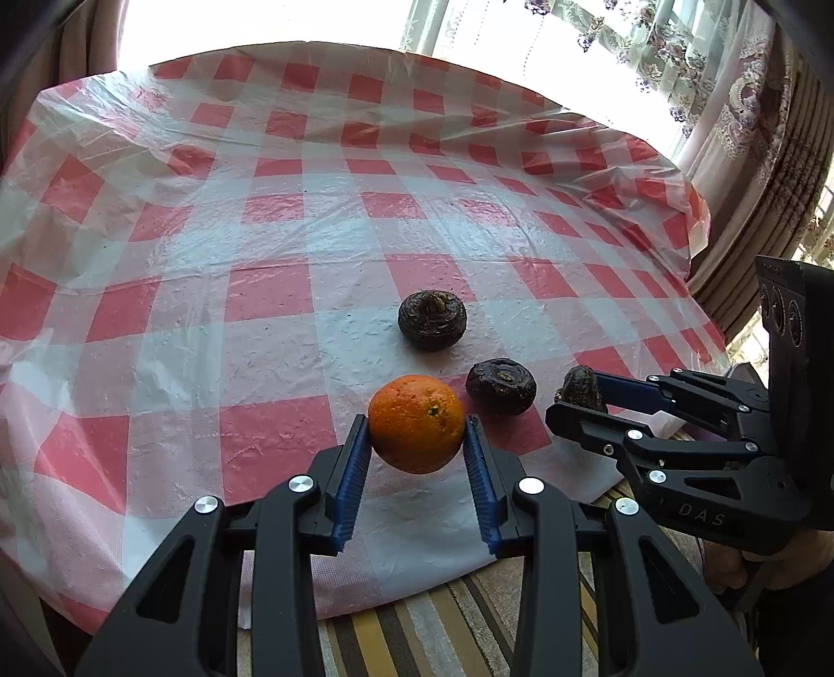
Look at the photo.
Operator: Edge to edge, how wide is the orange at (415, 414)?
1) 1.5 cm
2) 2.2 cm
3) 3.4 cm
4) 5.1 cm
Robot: 3) 3.4 cm
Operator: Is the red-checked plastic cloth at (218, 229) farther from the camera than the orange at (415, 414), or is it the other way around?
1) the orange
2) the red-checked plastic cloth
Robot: 2) the red-checked plastic cloth
